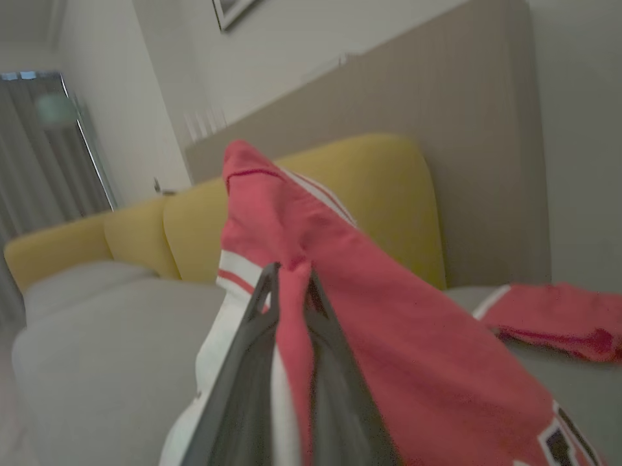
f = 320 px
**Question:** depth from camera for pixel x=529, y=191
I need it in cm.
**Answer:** Looks like 76.8 cm.

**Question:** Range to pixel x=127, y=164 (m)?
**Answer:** Around 2.354 m.

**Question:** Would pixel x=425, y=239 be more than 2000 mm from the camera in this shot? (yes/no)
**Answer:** No.

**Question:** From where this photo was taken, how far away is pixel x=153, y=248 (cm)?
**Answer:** I'd say 155.0 cm.

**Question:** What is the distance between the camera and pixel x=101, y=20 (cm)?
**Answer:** Roughly 187.2 cm.

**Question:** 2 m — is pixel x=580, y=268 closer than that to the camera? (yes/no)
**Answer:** Yes.

